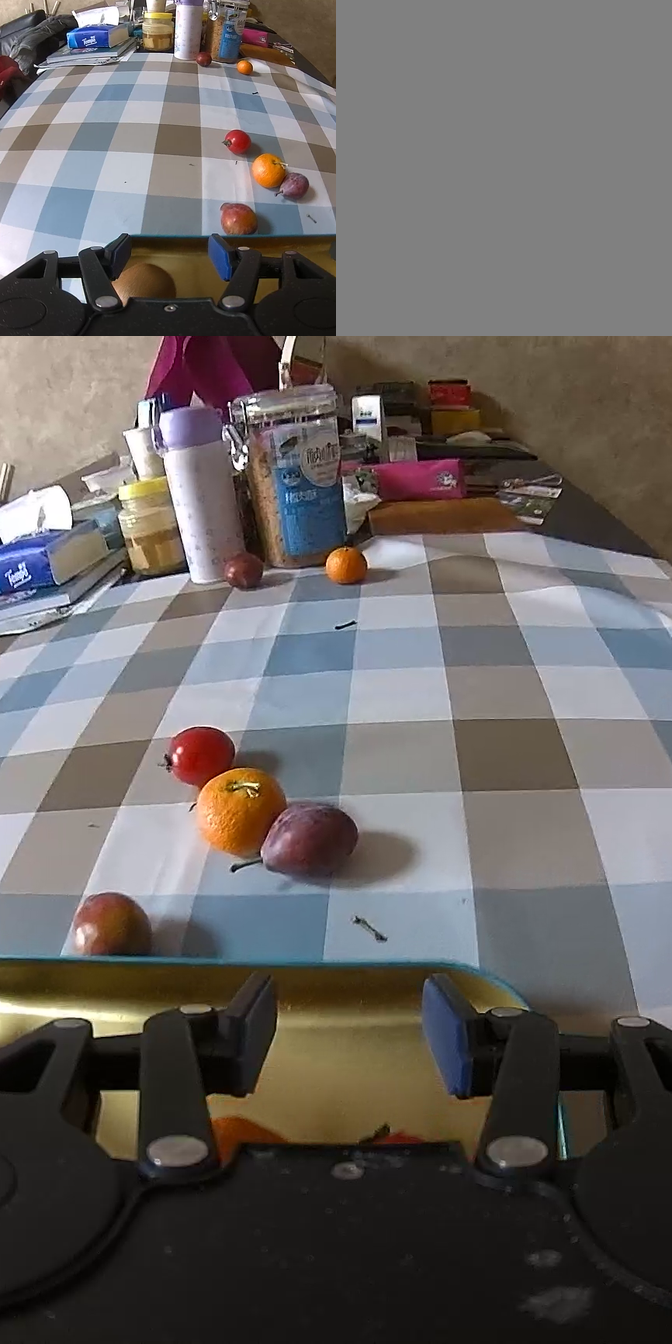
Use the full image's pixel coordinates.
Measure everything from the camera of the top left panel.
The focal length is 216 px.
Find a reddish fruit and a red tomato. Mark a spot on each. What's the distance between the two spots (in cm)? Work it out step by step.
Reddish fruit: pixel (239, 218), depth ≈ 19.8 cm
Red tomato: pixel (237, 142), depth ≈ 26.6 cm
Offset in the image plane ≈ 9.2 cm
Depth offset = 26.6 − 19.8 = 6.8 cm
Total distance = √(offset in the image plane² + depth offset²) = √(9.2² + 6.8²) = 11.4 cm
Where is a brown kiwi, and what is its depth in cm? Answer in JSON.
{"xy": [144, 281], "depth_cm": 15.4}
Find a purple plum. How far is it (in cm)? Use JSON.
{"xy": [295, 185], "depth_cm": 22.4}
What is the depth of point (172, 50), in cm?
50.7
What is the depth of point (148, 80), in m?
0.40
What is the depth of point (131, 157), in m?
0.28
